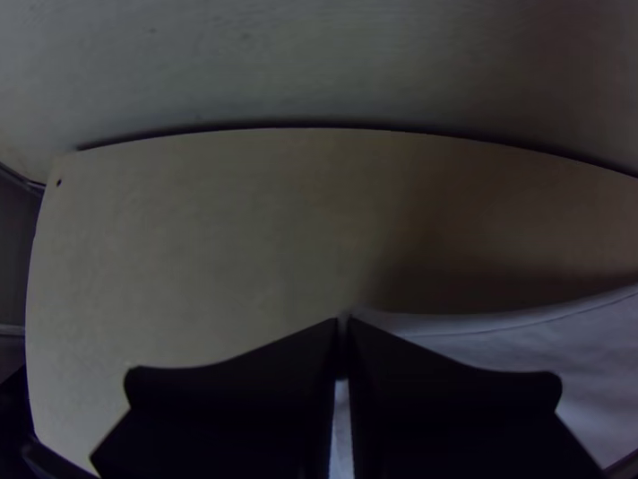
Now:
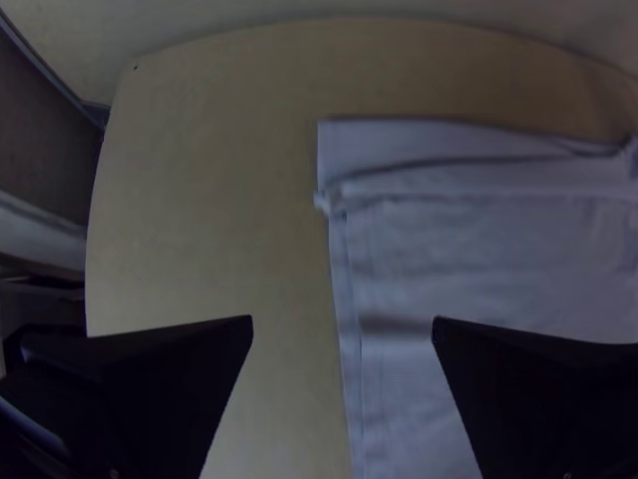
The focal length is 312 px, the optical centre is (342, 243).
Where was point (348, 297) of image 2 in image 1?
out of view
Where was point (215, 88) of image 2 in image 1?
[164, 314]
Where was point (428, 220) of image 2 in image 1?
out of view
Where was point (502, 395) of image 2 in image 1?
on the gripper
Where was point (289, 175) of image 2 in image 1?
out of view
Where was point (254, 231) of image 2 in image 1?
out of view
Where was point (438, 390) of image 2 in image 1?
out of view
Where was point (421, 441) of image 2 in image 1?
out of view
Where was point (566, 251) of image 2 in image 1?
out of view
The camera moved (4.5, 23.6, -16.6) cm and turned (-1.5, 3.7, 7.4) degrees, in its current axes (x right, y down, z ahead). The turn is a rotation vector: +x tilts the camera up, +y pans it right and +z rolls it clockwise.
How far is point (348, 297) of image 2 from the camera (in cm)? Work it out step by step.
In image 1: out of view, so can't triangulate
Estimated depth ~ 27.4 cm
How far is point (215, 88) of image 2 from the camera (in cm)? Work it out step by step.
In image 1: (164, 314)
Lens distortion: too large to triangulate
Estimated depth ~ 31.4 cm
